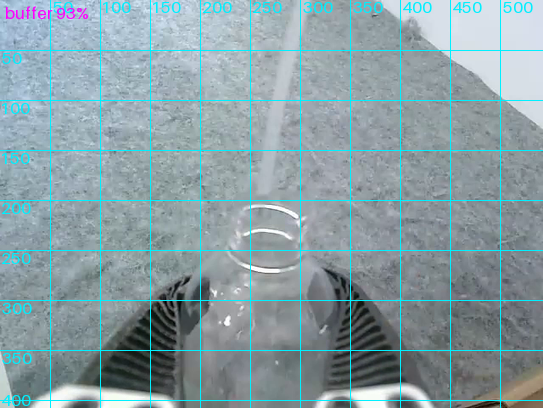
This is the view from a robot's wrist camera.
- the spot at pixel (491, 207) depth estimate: 31 cm
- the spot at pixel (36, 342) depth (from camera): 20 cm
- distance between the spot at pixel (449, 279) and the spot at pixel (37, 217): 27 cm
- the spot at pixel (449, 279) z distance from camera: 26 cm
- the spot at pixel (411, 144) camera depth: 33 cm
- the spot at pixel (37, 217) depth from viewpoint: 24 cm
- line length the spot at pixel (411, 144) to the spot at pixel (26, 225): 29 cm
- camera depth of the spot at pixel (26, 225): 24 cm
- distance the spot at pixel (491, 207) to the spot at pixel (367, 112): 13 cm
